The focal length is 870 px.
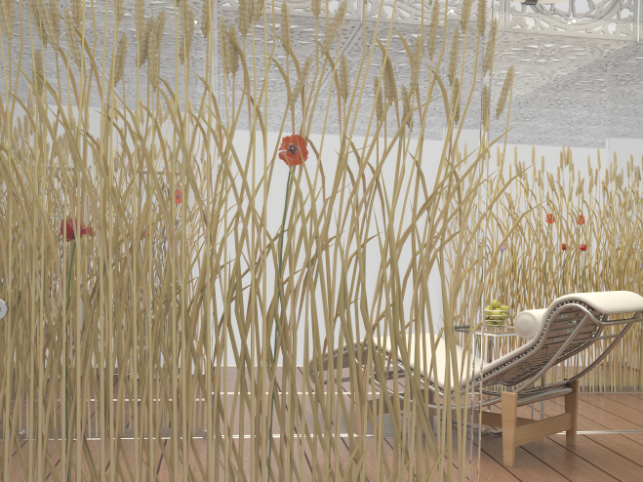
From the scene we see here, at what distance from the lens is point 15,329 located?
1863mm

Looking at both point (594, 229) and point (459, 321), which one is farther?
point (594, 229)

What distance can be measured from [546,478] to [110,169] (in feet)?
8.58

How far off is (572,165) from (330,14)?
4330 mm

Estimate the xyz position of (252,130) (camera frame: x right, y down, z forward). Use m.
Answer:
(-0.15, -0.24, 1.92)

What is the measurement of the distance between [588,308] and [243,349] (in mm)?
2574

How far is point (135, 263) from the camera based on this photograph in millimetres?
1891

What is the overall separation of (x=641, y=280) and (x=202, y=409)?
4781 mm

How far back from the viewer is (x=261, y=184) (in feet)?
6.30

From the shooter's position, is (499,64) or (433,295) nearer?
(433,295)

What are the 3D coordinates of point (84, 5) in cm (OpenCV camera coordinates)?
(-50, -50, 188)

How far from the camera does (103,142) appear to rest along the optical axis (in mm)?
1882

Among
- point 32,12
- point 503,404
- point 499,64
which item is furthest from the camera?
point 499,64

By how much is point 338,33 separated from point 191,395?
86 centimetres

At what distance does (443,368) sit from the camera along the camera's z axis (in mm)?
1971

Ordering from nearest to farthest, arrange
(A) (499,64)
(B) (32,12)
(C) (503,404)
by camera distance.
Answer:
(B) (32,12) → (C) (503,404) → (A) (499,64)

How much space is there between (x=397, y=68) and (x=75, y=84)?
2.30 feet

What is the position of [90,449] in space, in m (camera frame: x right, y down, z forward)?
(-0.49, 0.44, 1.88)

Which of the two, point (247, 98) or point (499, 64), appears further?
point (499, 64)

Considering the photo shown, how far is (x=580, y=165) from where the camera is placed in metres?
5.92

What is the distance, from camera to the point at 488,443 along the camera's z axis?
14.3 feet

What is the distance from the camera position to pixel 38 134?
1867 mm

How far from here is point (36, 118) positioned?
187 centimetres
